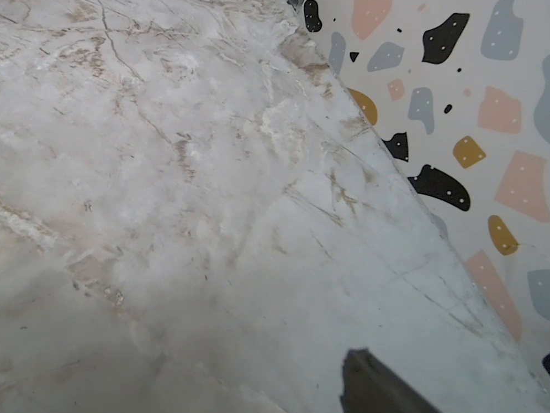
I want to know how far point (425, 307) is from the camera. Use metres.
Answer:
about 0.249 metres
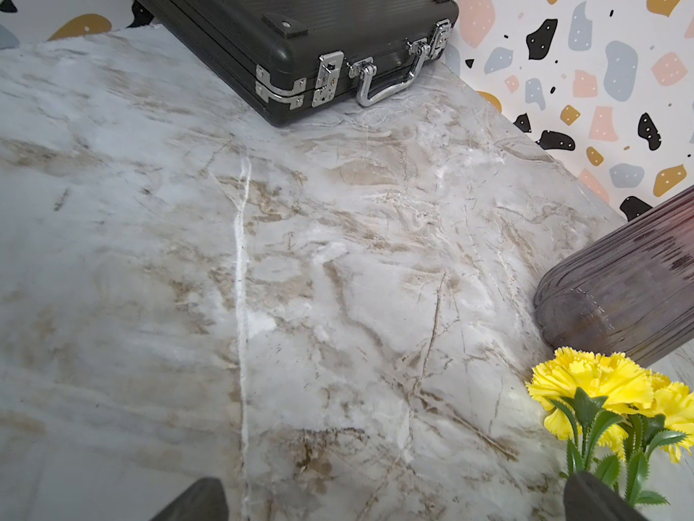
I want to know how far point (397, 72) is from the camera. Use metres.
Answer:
about 0.387 metres
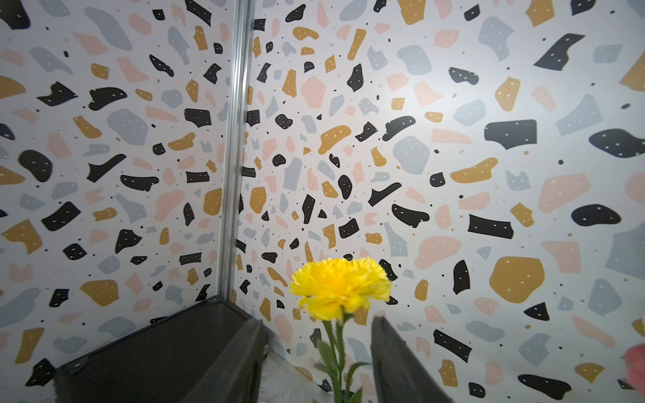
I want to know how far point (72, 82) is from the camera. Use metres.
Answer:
about 0.344 metres
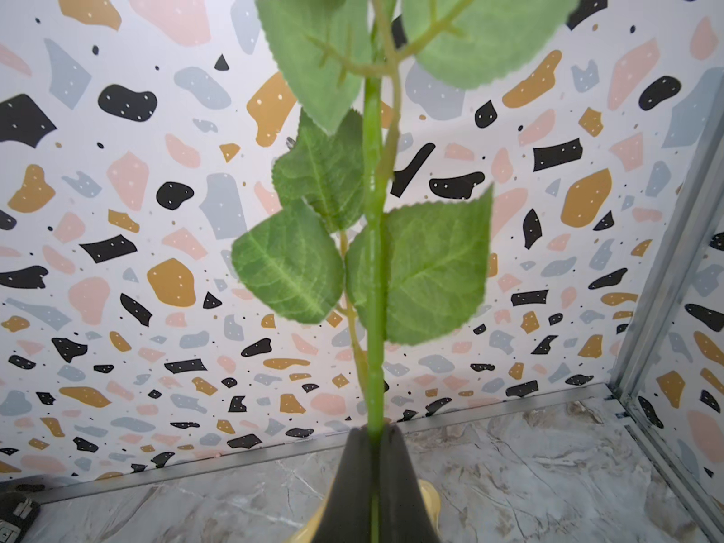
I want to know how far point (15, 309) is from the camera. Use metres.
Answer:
about 0.387 metres
